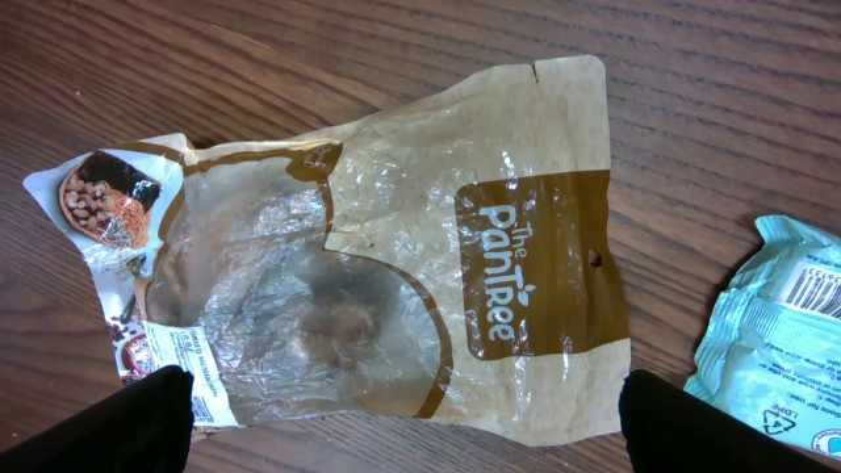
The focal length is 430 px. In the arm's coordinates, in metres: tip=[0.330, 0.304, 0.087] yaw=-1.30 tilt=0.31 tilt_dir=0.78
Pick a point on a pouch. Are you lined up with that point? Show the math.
Pouch: pixel (396, 264)
Spot straight below the gripper: (446, 297)
Error right in the image ≈ -0.019 m
Error up in the image ≈ 0.013 m
Image right, in the arm's axes = (cos(yaw), sin(yaw)) = (cos(-1.30), sin(-1.30)) = (0.267, -0.964)
Image up, in the arm's axes = (-sin(yaw), cos(yaw)) = (0.964, 0.267)
Move = error right × image right + error up × image up = -0.019 × (0.267, -0.964) + 0.013 × (0.964, 0.267) = (0.007, 0.022) m
New position = tip + move = (0.330, 0.304) + (0.007, 0.022) = (0.337, 0.326) m
Length of the move = √(0.007² + 0.022²) = 0.023 m
Lined up (within 0.02 m)? 0.023 ≥ 0.02, so no
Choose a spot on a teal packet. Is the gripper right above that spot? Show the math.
Teal packet: pixel (775, 330)
Spot straight below the gripper: (446, 297)
Error right in the image ≈ 0.115 m
Error up in the image ≈ -0.006 m
Image right, in the arm's axes = (cos(yaw), sin(yaw)) = (cos(-1.30), sin(-1.30)) = (0.267, -0.964)
Image up, in the arm's axes = (-sin(yaw), cos(yaw)) = (0.964, 0.267)
Move = error right × image right + error up × image up = 0.115 × (0.267, -0.964) + (-0.006) × (0.964, 0.267) = (0.025, -0.112) m
New position = tip + move = (0.330, 0.304) + (0.025, -0.112) = (0.355, 0.192) m
Length of the move = √(0.025² + (-0.112)²) = 0.115 m
Lined up (within 0.02 m)? 0.115 ≥ 0.02, so no
